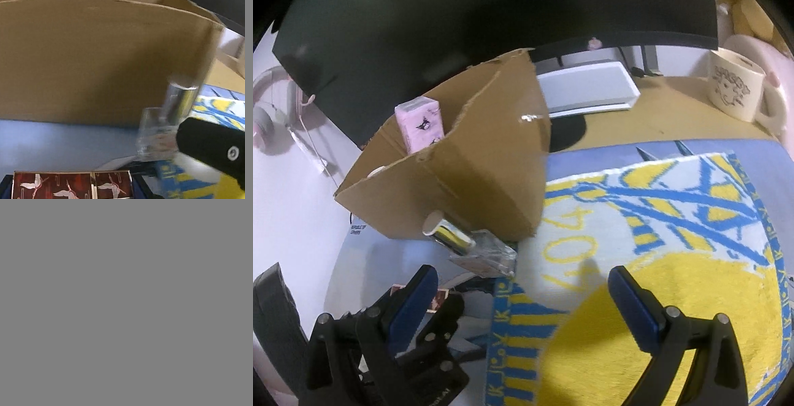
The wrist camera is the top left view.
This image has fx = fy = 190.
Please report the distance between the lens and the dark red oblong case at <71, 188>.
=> Maybe 9.4 centimeters.
